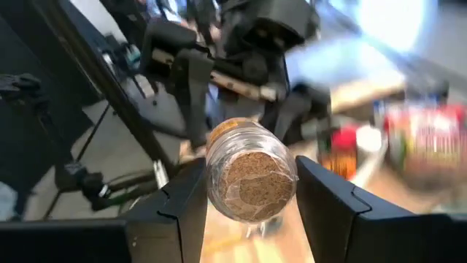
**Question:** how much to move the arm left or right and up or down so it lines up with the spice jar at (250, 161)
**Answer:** 0.1 inches left, then 0.5 inches up

